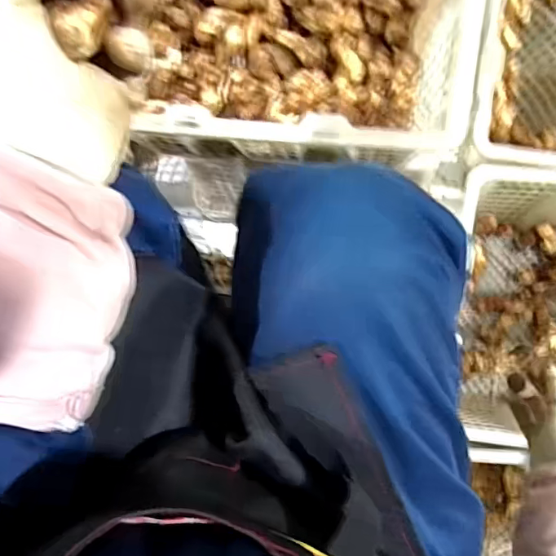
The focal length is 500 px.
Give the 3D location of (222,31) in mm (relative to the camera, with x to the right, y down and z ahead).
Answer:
(-56, -242, 579)

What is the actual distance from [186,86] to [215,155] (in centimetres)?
7.7

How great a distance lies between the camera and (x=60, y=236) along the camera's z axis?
0.24 m

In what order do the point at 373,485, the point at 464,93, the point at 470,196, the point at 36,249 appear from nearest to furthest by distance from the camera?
the point at 36,249 → the point at 373,485 → the point at 464,93 → the point at 470,196

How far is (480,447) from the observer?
625 millimetres

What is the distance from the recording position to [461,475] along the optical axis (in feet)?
1.12

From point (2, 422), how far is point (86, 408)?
0.04 meters

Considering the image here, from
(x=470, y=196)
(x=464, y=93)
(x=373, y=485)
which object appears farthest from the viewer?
(x=470, y=196)

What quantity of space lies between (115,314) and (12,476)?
9.8 cm

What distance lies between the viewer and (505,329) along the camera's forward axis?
78.8cm

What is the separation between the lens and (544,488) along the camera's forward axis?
1.301 feet

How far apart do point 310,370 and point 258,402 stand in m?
0.04

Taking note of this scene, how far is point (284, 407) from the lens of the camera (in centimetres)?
30.9

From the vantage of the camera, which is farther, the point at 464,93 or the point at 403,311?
the point at 464,93

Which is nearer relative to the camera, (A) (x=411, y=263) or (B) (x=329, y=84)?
(A) (x=411, y=263)

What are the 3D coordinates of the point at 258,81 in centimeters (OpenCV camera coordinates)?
(-1.9, -19.5, 57.7)

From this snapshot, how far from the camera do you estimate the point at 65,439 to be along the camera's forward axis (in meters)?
0.28

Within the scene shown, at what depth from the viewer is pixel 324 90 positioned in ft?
1.87

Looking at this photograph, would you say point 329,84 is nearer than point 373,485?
No

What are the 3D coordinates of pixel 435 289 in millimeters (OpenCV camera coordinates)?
(95, 10, 298)

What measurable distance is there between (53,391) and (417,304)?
0.20m

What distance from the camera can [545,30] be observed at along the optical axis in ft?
2.71

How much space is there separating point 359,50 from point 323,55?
40 mm
